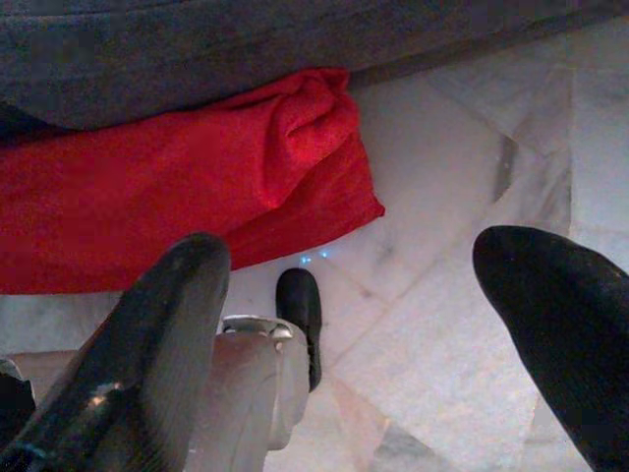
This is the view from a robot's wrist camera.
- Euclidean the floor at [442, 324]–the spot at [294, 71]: 44cm.
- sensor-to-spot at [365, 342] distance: 62cm.
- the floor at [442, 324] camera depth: 60cm.
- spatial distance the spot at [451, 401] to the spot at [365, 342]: 16cm.
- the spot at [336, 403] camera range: 62cm.
